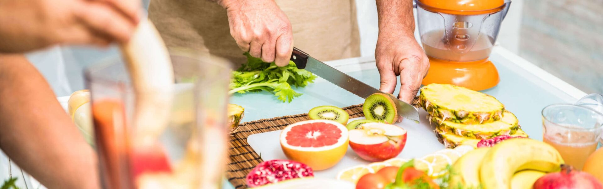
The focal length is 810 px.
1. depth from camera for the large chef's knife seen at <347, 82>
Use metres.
Around 1.45 metres
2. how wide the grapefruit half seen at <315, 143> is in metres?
Around 0.10 metres
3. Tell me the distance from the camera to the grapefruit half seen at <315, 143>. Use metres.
Around 1.22 metres
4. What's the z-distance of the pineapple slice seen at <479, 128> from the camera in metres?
Around 1.31 metres
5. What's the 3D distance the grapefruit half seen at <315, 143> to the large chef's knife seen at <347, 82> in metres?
Around 0.25 metres
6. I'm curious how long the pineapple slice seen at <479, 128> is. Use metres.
Around 0.13 metres
